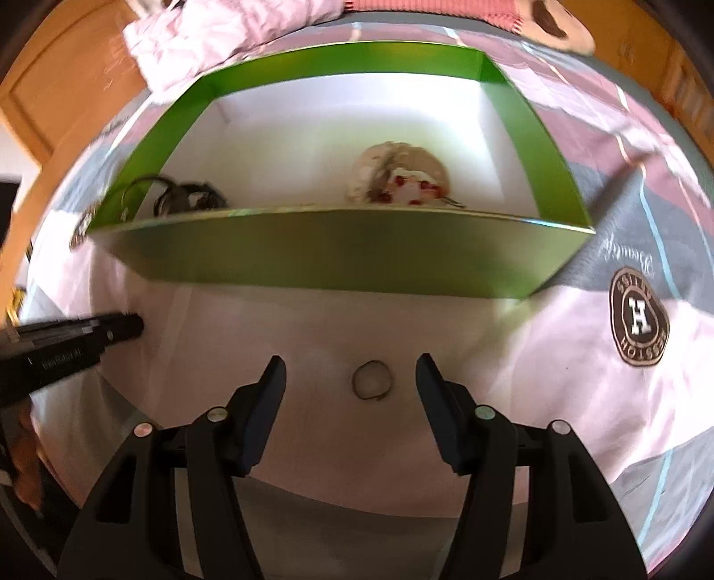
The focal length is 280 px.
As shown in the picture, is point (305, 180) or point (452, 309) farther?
point (305, 180)

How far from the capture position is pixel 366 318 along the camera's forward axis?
0.483ft

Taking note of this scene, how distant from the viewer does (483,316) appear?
0.14m

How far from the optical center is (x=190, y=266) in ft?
0.46

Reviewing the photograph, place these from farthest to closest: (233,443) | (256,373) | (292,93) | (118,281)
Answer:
(292,93) → (118,281) → (256,373) → (233,443)

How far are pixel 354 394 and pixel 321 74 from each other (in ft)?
0.87

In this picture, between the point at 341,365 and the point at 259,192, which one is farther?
the point at 259,192

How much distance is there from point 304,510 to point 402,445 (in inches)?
2.52

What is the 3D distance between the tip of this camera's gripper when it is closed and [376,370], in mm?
14

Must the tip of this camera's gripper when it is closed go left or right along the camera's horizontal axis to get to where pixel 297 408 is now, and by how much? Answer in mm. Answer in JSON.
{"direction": "left", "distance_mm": 30}

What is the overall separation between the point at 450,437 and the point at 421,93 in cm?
27.0

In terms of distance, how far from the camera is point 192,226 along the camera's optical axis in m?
0.10

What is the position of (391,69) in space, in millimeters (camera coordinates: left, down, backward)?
(-35, -200, -187)

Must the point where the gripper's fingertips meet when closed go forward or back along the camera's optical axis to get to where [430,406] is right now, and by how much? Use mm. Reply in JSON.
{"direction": "back", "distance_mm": 38}

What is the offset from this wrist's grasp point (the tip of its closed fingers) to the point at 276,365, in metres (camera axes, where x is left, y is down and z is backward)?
(0.031, -0.007, 0.025)

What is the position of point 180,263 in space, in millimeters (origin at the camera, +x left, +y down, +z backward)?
(102, -16, -139)

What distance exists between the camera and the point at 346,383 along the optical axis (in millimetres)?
135

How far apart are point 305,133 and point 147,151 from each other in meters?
0.14

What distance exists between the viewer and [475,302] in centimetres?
14.3

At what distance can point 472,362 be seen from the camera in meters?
0.13

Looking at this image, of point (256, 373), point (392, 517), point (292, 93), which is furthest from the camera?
point (292, 93)

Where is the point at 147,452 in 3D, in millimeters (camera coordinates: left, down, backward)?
(57, 45, -50)

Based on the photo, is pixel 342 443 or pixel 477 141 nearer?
pixel 342 443

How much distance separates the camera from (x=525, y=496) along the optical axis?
3.74 inches

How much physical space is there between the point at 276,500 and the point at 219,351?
0.306 ft

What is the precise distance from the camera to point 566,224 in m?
0.08
